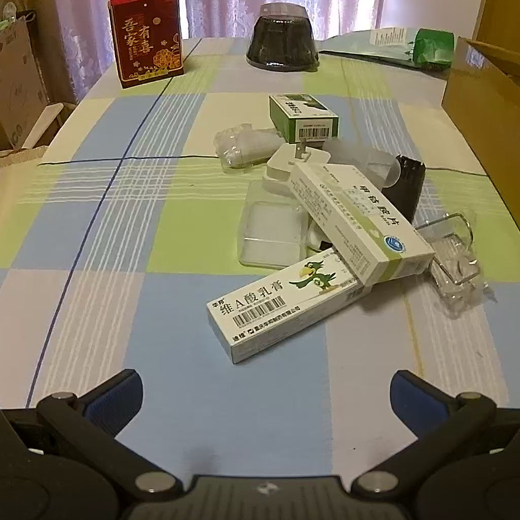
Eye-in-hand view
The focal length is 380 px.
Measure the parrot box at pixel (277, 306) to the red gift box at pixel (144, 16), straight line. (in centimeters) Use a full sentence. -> The distance separating the parrot box at pixel (277, 306) and the red gift box at pixel (144, 16) is roughly 48.9 centimeters.
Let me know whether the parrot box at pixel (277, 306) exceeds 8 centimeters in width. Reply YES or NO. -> NO.
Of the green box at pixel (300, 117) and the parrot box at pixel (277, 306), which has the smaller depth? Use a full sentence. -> Of the green box at pixel (300, 117) and the parrot box at pixel (277, 306), nearest the camera position is the parrot box.
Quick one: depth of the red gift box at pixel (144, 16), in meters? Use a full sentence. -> The red gift box at pixel (144, 16) appears at a camera distance of 0.444 meters.
